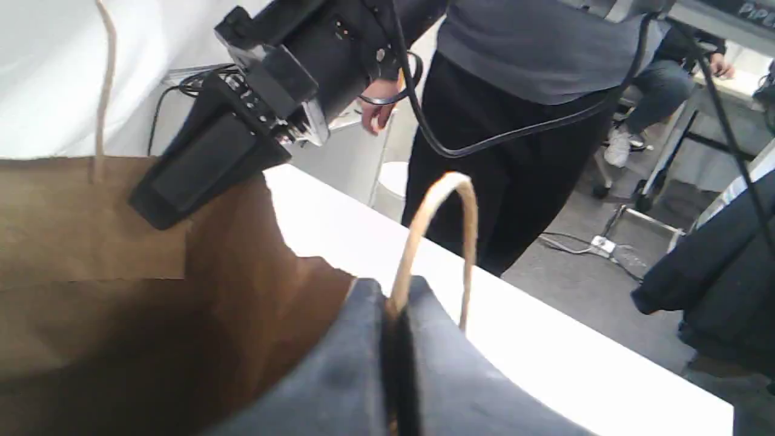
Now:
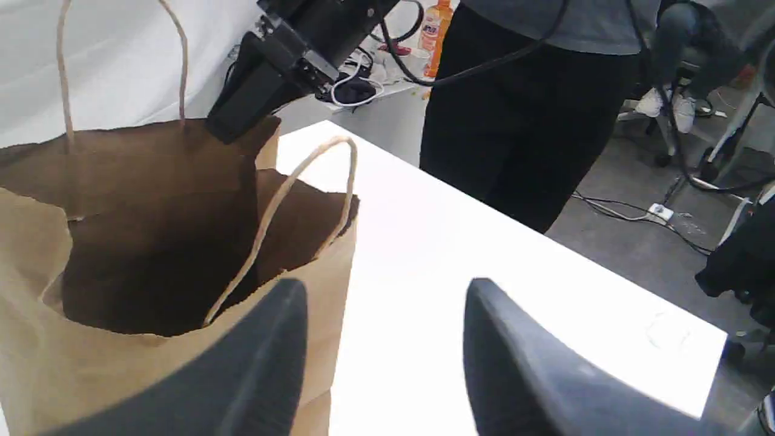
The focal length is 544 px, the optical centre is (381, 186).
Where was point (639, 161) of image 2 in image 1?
[578, 193]
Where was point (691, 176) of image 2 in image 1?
[627, 208]
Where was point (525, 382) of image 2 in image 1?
on the gripper
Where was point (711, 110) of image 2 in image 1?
[643, 144]
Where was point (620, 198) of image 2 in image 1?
[564, 230]
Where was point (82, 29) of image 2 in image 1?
out of view
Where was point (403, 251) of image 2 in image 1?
hidden
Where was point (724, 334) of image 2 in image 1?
[732, 407]
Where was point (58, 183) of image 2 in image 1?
out of view
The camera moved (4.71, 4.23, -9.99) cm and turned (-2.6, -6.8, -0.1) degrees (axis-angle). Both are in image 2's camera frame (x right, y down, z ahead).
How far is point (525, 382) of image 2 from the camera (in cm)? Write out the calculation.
Match in image 1: it moves with the camera, so can't triangulate
Depth ≈ 7.9 cm
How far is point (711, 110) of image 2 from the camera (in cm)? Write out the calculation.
Match in image 1: (643, 144)
Lens distortion: small
Without the rotation = (643, 144) rotated by (2.6, 6.8, 0.1) degrees = (729, 116)
Parallax in x = 729 - 711 = 18 px
Pixels from centre = 729 - 381 = 348 px
Depth = (focal length × move right - pixels from centre × move ahead) / parallax = (544 × 4.71 - 348 × (-9.99)) / 18 = (2562.24 - (-3476.52)) / 18 = 6038.76 / 18 = 335.5 cm
